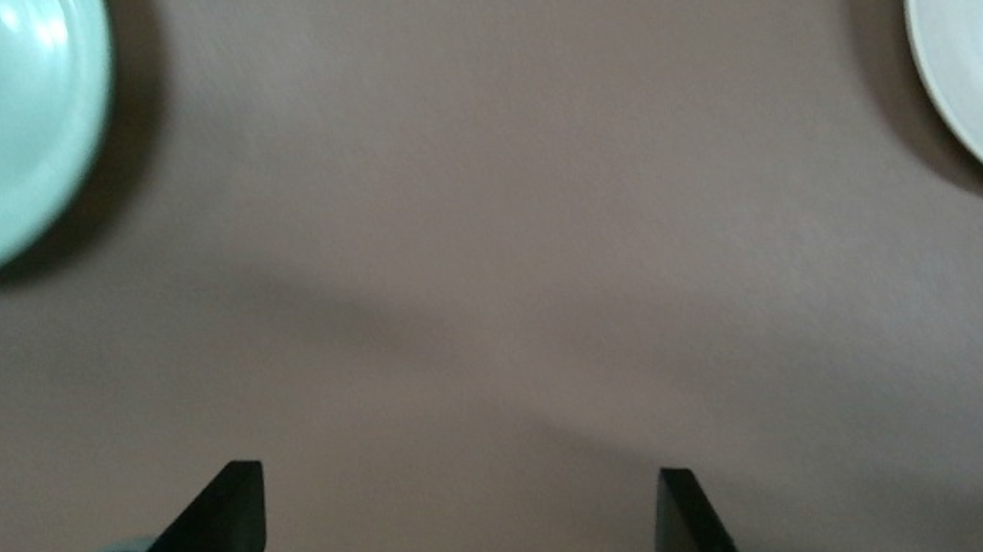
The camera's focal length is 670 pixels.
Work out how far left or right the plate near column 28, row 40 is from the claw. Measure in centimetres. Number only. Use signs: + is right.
-19.4

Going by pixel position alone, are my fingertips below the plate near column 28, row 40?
yes

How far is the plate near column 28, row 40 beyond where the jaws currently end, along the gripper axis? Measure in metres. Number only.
0.133

